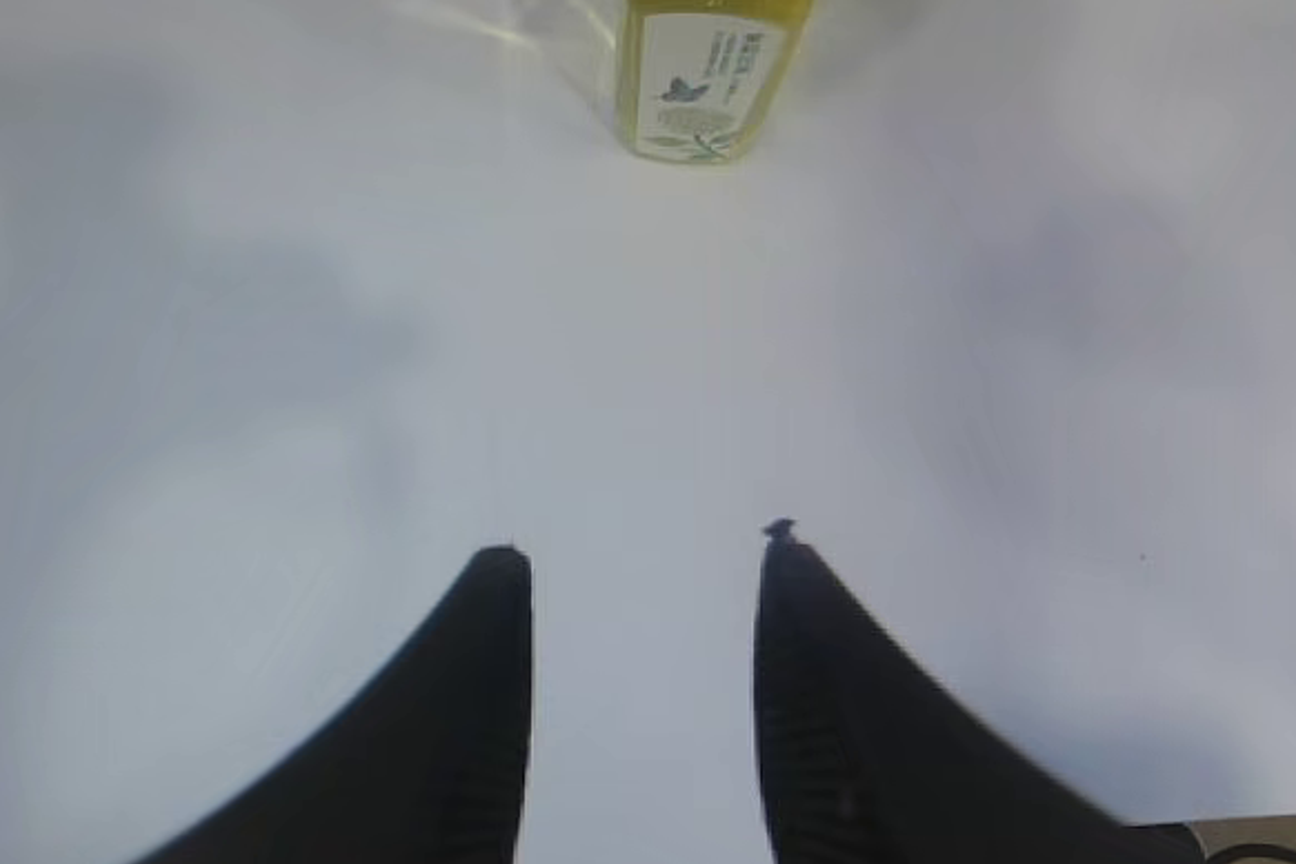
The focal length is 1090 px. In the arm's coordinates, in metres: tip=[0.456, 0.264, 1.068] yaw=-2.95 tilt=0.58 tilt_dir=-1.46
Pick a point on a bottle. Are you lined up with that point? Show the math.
Bottle: pixel (723, 7)
Going straight down, the gripper lands at: (589, 583)
Gap right in the image ≈ 0.035 m
Gap up in the image ≈ 0.169 m
Image right, in the arm's axes = (cos(yaw), sin(yaw)) = (cos(-2.95), sin(-2.95)) = (-0.982, -0.190)
Image up, in the arm's axes = (-sin(yaw), cos(yaw)) = (0.190, -0.982)
Move = gap right × image right + gap up × image up = 0.035 × (-0.982, -0.190) + 0.169 × (0.190, -0.982) = (-0.002, -0.173) m
Goal = tip + move = (0.456, 0.264) + (-0.002, -0.173) = (0.454, 0.091) m
Length of the move = √((-0.002)² + (-0.173)²) = 0.173 m
Lined up (within 0.02 m)? 0.173 ≥ 0.02, so no
